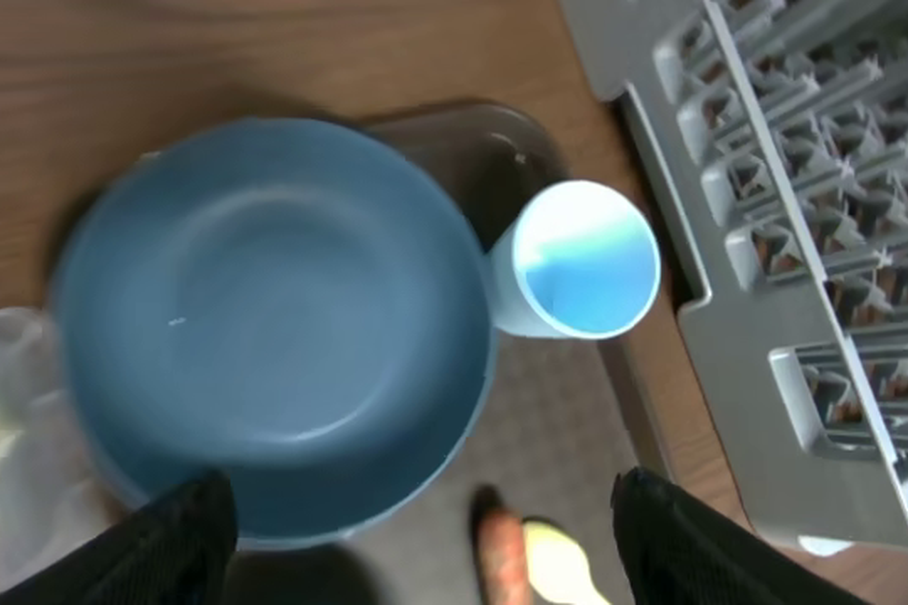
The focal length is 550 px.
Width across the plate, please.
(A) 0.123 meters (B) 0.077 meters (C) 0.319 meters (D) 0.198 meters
D
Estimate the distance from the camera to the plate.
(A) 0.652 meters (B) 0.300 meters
B
